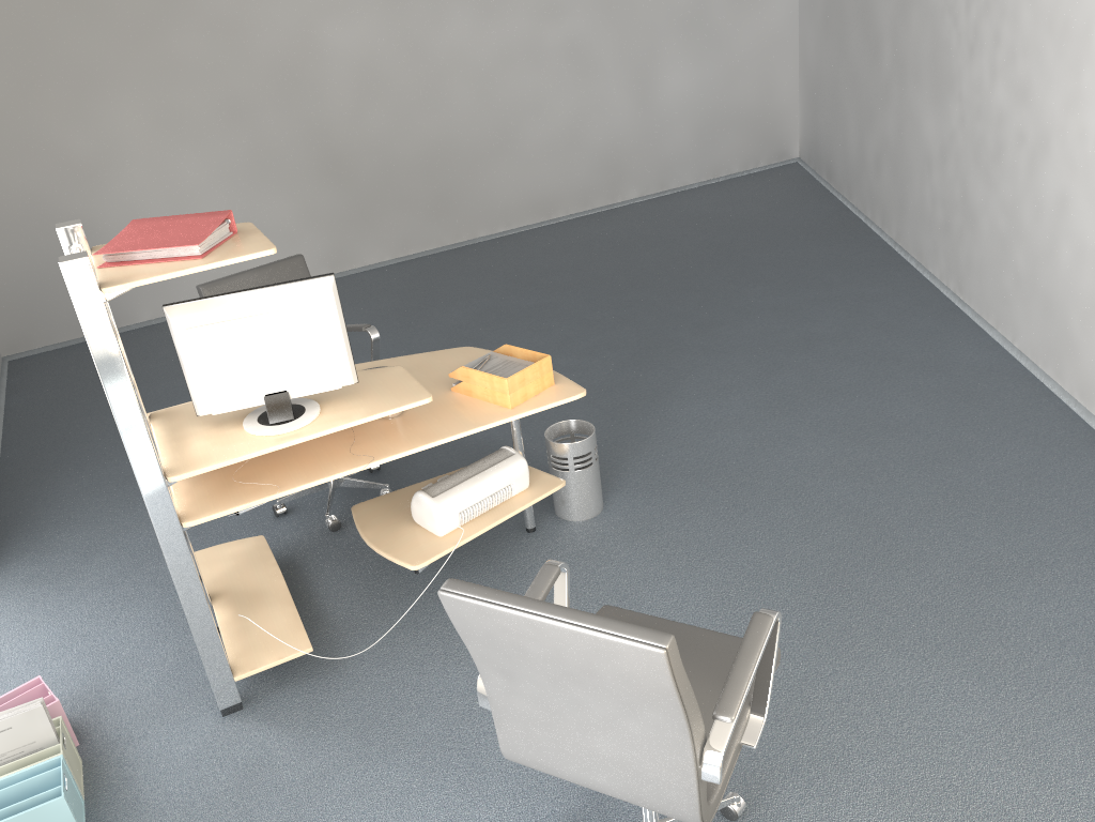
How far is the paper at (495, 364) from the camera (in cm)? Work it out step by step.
Opposite edges: (467, 367), (532, 361)
Actual size: about 23.7 cm
Size in pixels = sqrt((532 - 467)^2 + (367 - 361)^2) = 65 px
Focal length: about 950 px
Distance = focal length * actual size / size in pixels = 950 * 23.7 / 65 = 346.4 cm
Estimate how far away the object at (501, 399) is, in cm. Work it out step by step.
Opposite edges: (451, 389), (554, 384)
Actual size: about 37.0 cm
Size in pixels = sqrt((554 - 451)^2 + (389 - 384)^2) = 103 px
Distance = focal length * actual size / size in pixels = 950 * 37.0 / 103 = 341.3 cm
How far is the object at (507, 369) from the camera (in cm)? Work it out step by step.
Opposite edges: (450, 376), (550, 357)
Actual size: about 36.6 cm
Size in pixels = sqrt((550 - 450)^2 + (376 - 357)^2) = 102 px
Distance = focal length * actual size / size in pixels = 950 * 36.6 / 102 = 340.9 cm
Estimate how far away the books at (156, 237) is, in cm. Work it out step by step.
Opposite edges: (102, 246), (236, 232)
Actual size: about 39.4 cm
Size in pixels = sqrt((236 - 102)^2 + (246 - 232)^2) = 135 px
Distance = focal length * actual size / size in pixels = 950 * 39.4 / 135 = 277.3 cm
